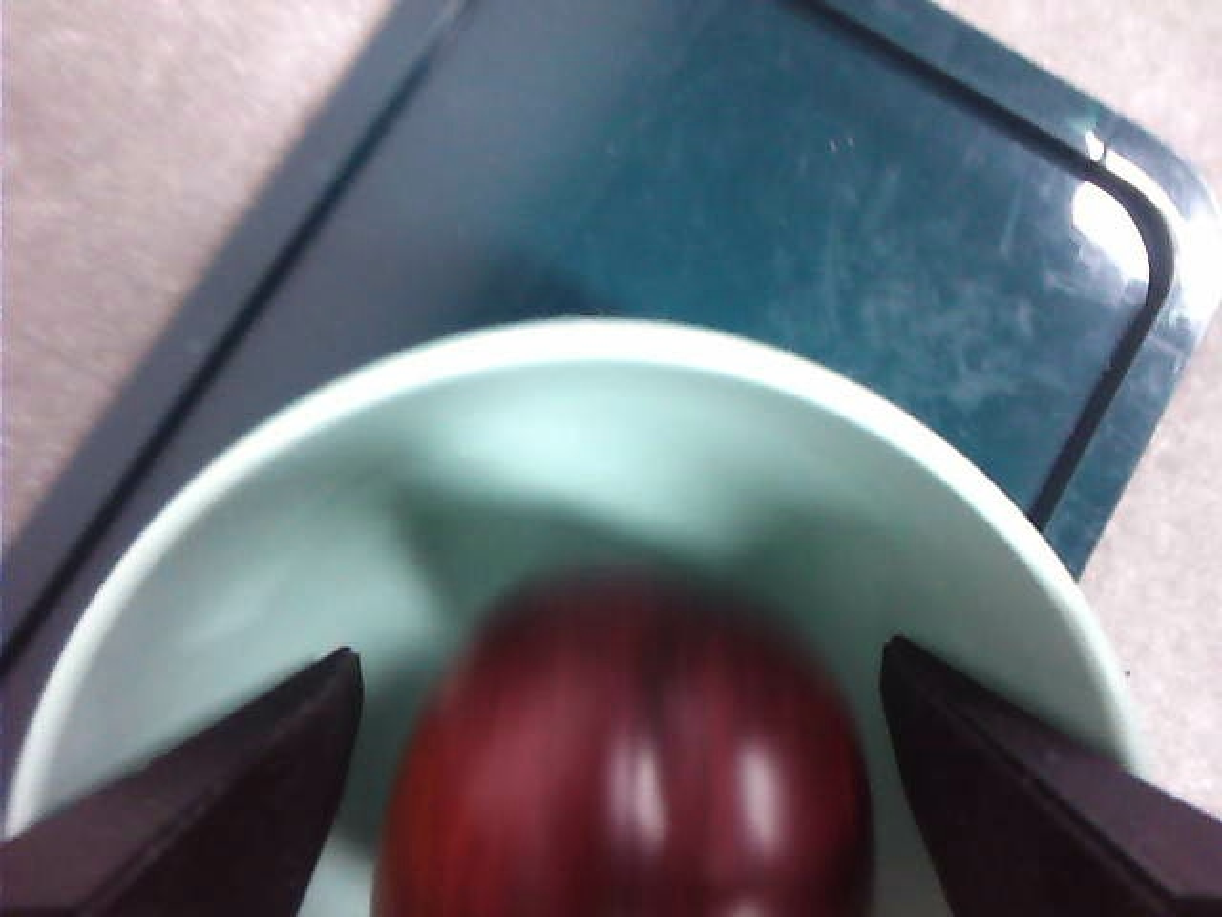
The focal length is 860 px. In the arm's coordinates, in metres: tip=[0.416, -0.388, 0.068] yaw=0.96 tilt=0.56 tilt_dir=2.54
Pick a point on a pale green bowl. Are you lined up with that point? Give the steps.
Pale green bowl: pixel (575, 449)
Spot straight below the gripper: (632, 668)
Gap right in the image ≈ -0.009 m
Gap up in the image ≈ 0.033 m
Image right, in the arm's axes = (cos(yaw), sin(yaw)) = (cos(0.96), sin(0.96)) = (0.574, 0.819)
Image up, in the arm's axes = (-sin(yaw), cos(yaw)) = (-0.819, 0.574)
Move = gap right × image right + gap up × image up = -0.009 × (0.574, 0.819) + 0.033 × (-0.819, 0.574) = (-0.032, 0.012) m
Target = tip + move = (0.416, -0.388) + (-0.032, 0.012) = (0.384, -0.376) m
Distance to move = √((-0.032)² + 0.012²) = 0.034 m
Lined up (within 0.02 m)? 0.034 ≥ 0.02, so no
